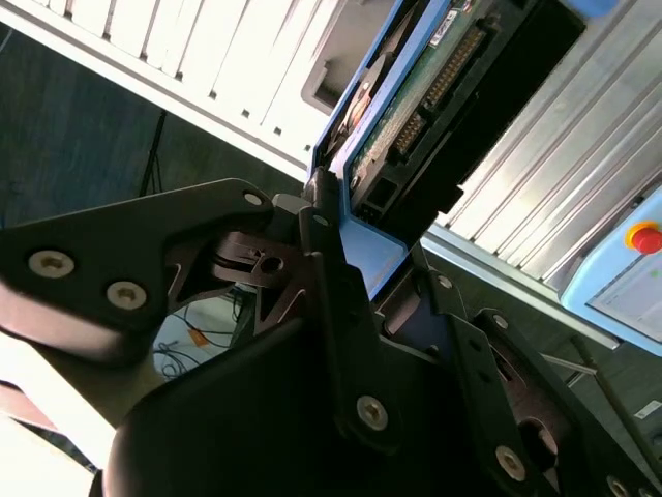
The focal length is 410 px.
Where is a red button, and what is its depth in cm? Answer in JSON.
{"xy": [647, 240], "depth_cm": 44.3}
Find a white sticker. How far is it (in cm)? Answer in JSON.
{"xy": [644, 413], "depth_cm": 184.7}
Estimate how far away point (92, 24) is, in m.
0.41
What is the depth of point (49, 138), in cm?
133.1
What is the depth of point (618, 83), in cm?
41.9
